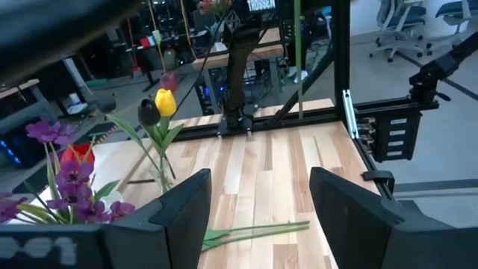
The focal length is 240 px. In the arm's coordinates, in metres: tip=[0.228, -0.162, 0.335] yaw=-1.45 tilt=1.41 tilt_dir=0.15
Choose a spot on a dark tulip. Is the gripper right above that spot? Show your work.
Dark tulip: pixel (148, 112)
Where the gripper would land: below the image
Gap right in the image ≈ -0.164 m
Gap up in the image ≈ 0.257 m
Image right, in the arm's axes = (cos(yaw), sin(yaw)) = (cos(-1.45), sin(-1.45)) = (0.121, -0.993)
Image up, in the arm's axes = (-sin(yaw), cos(yaw)) = (0.993, 0.121)
Move = gap right × image right + gap up × image up = -0.164 × (0.121, -0.993) + 0.257 × (0.993, 0.121) = (0.235, 0.194) m
Goal = tip + move = (0.228, -0.162) + (0.235, 0.194) = (0.463, 0.032) m
Distance to move = √(0.235² + 0.194²) = 0.305 m
Lined up (within 0.02 m)? 0.305 ≥ 0.02, so no
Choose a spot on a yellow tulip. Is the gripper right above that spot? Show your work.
Yellow tulip: pixel (165, 101)
Where the gripper would land: below the image
Gap right in the image ≈ -0.144 m
Gap up in the image ≈ 0.288 m
Image right, in the arm's axes = (cos(yaw), sin(yaw)) = (cos(-1.45), sin(-1.45)) = (0.121, -0.993)
Image up, in the arm's axes = (-sin(yaw), cos(yaw)) = (0.993, 0.121)
Move = gap right × image right + gap up × image up = -0.144 × (0.121, -0.993) + 0.288 × (0.993, 0.121) = (0.269, 0.178) m
Goal = tip + move = (0.228, -0.162) + (0.269, 0.178) = (0.497, 0.016) m
Distance to move = √(0.269² + 0.178²) = 0.323 m
Lined up (within 0.02 m)? 0.323 ≥ 0.02, so no
